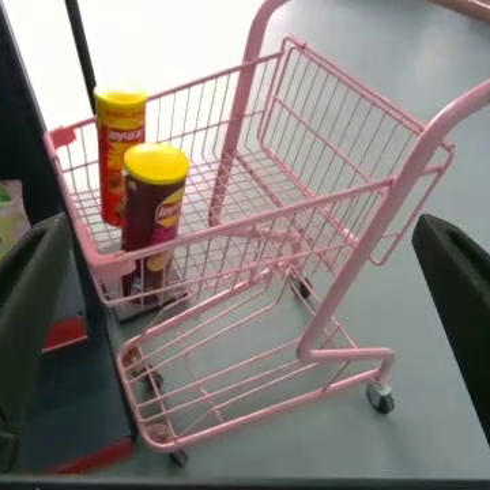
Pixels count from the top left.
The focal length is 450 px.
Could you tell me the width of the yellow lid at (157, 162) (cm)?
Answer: It's about 7cm across.
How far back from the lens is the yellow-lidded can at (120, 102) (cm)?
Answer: Around 58cm.
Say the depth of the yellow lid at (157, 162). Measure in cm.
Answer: The yellow lid at (157, 162) sits about 47cm away.
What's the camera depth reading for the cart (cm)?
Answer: Roughly 125cm.
